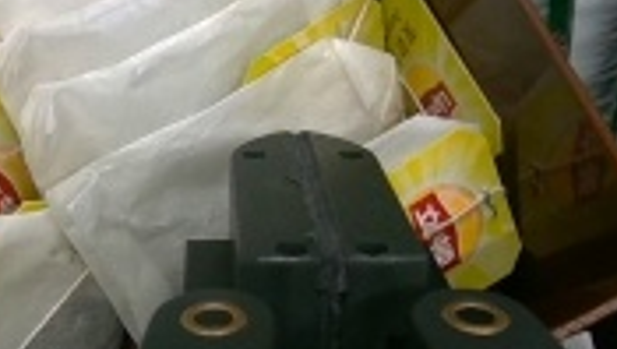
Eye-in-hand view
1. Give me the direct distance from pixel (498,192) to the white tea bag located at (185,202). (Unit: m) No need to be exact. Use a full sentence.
The Euclidean distance from pixel (498,192) to the white tea bag located at (185,202) measures 0.05 m.
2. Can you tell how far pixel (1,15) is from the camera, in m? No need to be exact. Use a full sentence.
Pixel (1,15) has a depth from the camera of 0.11 m.
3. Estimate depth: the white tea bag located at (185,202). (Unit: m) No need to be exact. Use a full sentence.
From the viewpoint of this photo, the white tea bag located at (185,202) is 0.11 m away.
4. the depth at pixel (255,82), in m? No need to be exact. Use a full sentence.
In camera coordinates, pixel (255,82) has a depth of 0.11 m.
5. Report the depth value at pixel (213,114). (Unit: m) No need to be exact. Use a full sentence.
The estimated depth of pixel (213,114) from the camera is 0.11 m.
